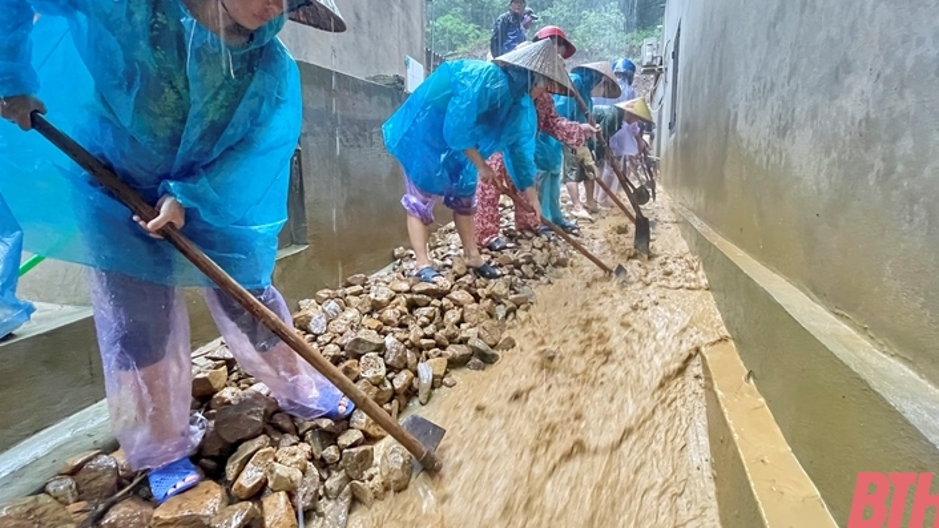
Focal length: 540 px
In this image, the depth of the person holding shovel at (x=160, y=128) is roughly 107.8 centimeters.
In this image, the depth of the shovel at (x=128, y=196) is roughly 107.9 centimeters.
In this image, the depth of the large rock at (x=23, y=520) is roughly 96.6 centimeters.
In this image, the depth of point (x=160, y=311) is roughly 114.5 centimeters.
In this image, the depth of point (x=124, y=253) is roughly 111.0 centimeters.
